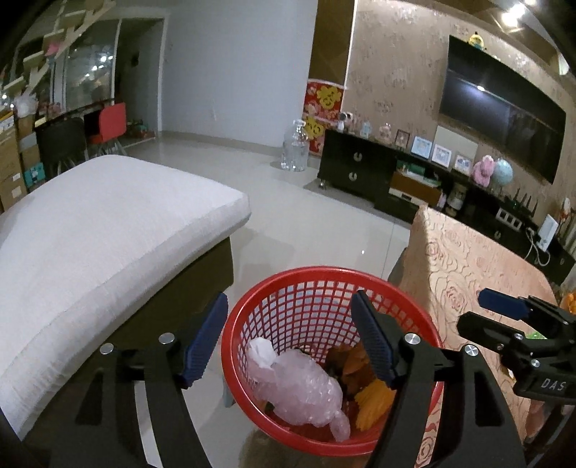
Depth-wise, the spot at pixel (452, 211) or the spot at pixel (317, 147): which comes first? Answer in a sentence.
Of the spot at pixel (452, 211) and the spot at pixel (317, 147), the one in front from the camera's view is the spot at pixel (452, 211).
How much distance lies between the spot at pixel (156, 264) and the spot at pixel (342, 418), point to point? Answer in a sentence.
The distance from the spot at pixel (156, 264) to the spot at pixel (342, 418) is 32.5 cm.
Camera-to-spot at pixel (156, 264) range? Answer in a sentence.
The spot at pixel (156, 264) has a depth from the camera of 30.2 cm.
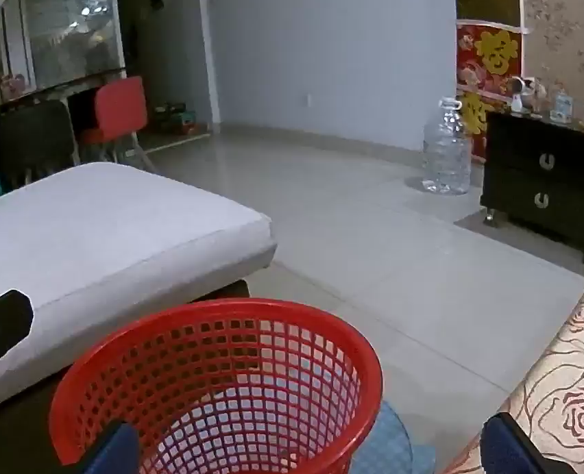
Depth-wise, the spot at pixel (250, 117) or the spot at pixel (412, 275): which comes first? Answer in a sentence.
Of the spot at pixel (250, 117) and the spot at pixel (412, 275), the one in front from the camera's view is the spot at pixel (412, 275).
How much distance lies between the spot at pixel (62, 422) and the spot at pixel (305, 335), point to point? Answer in a sentence.
The distance from the spot at pixel (62, 422) to the spot at pixel (305, 335) is 18.9 cm.
Camera-to-spot at pixel (305, 335) range? Answer in a sentence.
The spot at pixel (305, 335) has a depth from the camera of 32.1 cm.
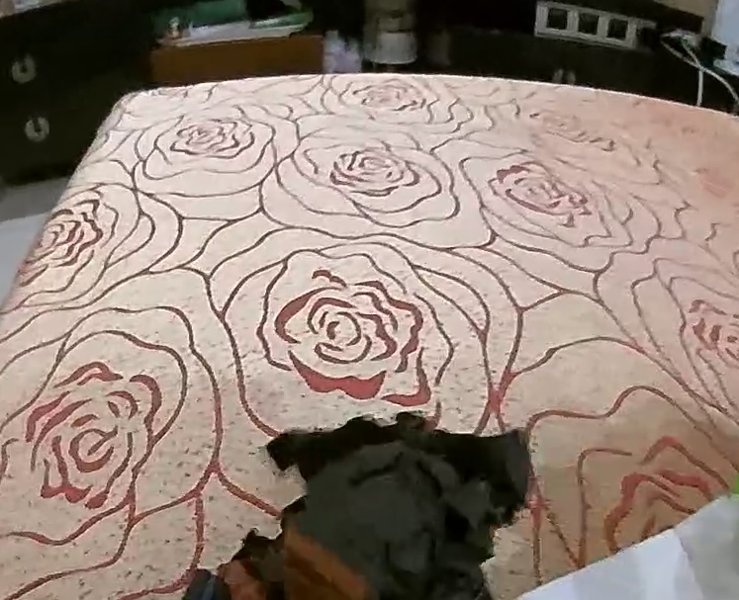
Depth-wise, the spot at pixel (276, 189) or the spot at pixel (517, 259): which comes first? Answer in a sentence.
Of the spot at pixel (276, 189) and the spot at pixel (517, 259), the one in front from the camera's view is the spot at pixel (517, 259).
How much distance lies between the spot at pixel (352, 28) and the spot at pixel (368, 579), point to point? Answer in a sentence.
The distance from the spot at pixel (352, 28) to the spot at pixel (368, 579) is 145.2 cm.
Camera-to-spot at pixel (368, 579) range? Answer in a sentence.
The spot at pixel (368, 579) has a depth from the camera of 8.4 cm.
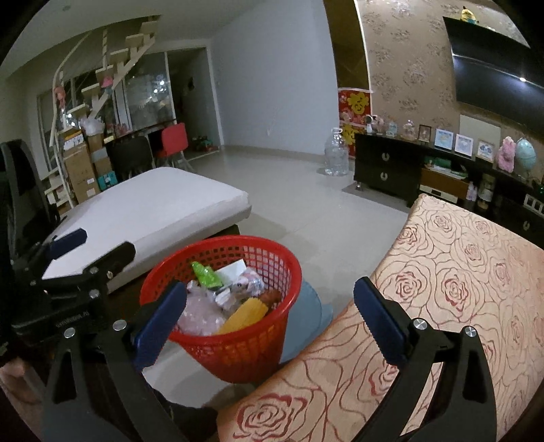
Depth-wise, the spot at pixel (264, 61) or the spot at pixel (150, 322): which comes first? Answer in a sentence.
Of the spot at pixel (264, 61) and the spot at pixel (150, 322), the one in front from the camera's view is the spot at pixel (150, 322).
How much distance lies between the spot at pixel (175, 163) and the spot at pixel (150, 322), point to point? Answer in a sentence.
The distance from the spot at pixel (175, 163) to the spot at pixel (150, 322) is 297.0 cm.
Camera-to-spot at pixel (175, 163) range? Answer in a sentence.
The spot at pixel (175, 163) has a depth from the camera of 260.8 cm.
